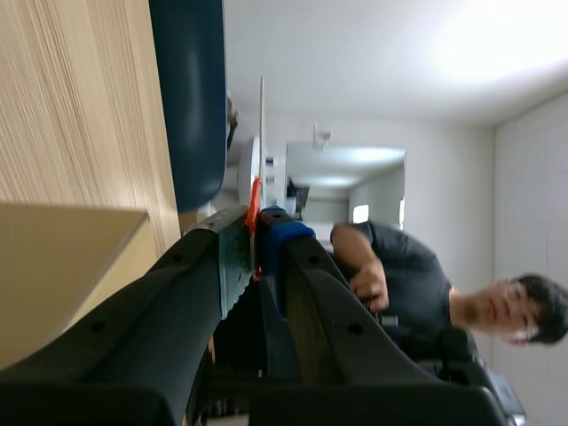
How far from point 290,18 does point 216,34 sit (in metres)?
1.210

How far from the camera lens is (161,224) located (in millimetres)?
512

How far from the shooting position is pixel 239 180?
7.664ft

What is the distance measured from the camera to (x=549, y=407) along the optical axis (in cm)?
203.9

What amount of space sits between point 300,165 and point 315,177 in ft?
0.706

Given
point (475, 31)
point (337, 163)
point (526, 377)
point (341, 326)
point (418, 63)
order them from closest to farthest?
point (341, 326)
point (475, 31)
point (418, 63)
point (526, 377)
point (337, 163)

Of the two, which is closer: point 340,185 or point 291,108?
point 291,108

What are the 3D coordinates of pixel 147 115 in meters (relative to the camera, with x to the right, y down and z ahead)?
(-0.181, -0.122, 0.443)

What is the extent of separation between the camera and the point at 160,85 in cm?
50.0

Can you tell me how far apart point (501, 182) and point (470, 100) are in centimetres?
71.0

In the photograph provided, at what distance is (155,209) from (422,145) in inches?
102.11

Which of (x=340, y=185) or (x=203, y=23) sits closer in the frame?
(x=203, y=23)

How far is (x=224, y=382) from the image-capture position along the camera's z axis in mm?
819

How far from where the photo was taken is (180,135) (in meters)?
0.543

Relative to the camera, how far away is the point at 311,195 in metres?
2.967

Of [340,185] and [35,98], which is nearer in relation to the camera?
[35,98]

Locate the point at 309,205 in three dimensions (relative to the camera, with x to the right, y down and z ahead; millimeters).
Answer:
(170, -47, 2966)

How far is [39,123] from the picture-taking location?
24.9 centimetres

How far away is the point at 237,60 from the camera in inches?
78.35

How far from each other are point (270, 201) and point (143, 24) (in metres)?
2.269

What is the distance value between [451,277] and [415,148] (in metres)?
1.031

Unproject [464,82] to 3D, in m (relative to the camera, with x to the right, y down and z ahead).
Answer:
(1.045, -0.763, 2.049)

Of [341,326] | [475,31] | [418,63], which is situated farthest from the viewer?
[418,63]
